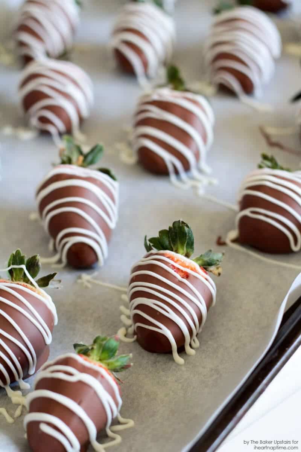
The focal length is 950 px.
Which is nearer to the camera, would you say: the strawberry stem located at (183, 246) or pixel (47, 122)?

That would be the strawberry stem located at (183, 246).

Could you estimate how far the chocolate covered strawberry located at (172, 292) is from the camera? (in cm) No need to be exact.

Roughly 37 cm from the viewpoint.

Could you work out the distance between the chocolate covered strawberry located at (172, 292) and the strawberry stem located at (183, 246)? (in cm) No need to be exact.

Looks like 2 cm.

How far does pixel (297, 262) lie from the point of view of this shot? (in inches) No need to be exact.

16 in from the camera.

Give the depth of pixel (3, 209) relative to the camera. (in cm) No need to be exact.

Roughly 45 cm from the viewpoint.

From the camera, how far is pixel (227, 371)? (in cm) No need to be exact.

That's 37 cm.

